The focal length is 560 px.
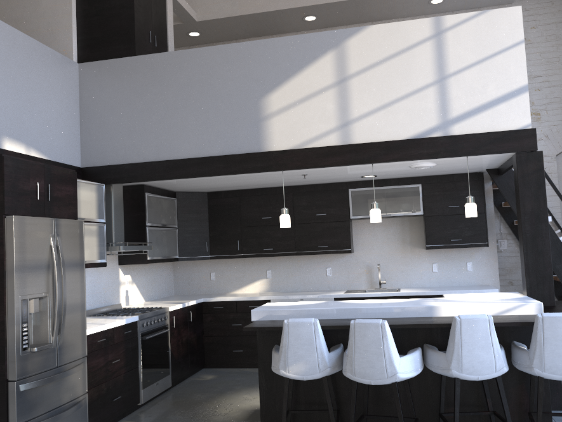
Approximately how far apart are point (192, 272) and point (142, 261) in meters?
1.60

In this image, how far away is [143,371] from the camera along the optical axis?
5.46 metres

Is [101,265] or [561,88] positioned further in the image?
[561,88]

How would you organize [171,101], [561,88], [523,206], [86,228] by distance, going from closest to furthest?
[523,206] → [86,228] → [171,101] → [561,88]

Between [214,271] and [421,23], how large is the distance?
14.2 feet

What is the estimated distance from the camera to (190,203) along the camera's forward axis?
24.5 feet

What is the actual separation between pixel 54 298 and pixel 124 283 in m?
2.49

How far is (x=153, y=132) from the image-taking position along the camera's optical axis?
5652 millimetres

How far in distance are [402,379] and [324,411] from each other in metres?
0.90

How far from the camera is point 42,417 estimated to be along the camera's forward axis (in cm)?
391

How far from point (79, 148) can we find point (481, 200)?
4.67m

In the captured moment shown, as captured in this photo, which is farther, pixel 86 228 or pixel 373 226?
pixel 373 226

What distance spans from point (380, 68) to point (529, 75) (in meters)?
3.35

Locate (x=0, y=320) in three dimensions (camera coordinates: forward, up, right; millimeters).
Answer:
(3716, -724, -1852)

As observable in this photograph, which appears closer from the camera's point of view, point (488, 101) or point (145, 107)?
point (488, 101)

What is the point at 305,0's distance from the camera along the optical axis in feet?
24.2

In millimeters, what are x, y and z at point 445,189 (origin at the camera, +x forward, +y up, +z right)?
(6947, 270, 2026)

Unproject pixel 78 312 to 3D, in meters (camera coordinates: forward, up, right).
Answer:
(4.41, -0.79, -1.59)

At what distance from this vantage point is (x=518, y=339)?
4289mm

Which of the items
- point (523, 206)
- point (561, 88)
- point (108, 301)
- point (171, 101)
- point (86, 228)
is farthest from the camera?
point (561, 88)

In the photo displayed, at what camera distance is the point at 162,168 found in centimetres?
558

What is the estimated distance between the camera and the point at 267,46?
5.45 metres

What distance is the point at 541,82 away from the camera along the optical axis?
294 inches
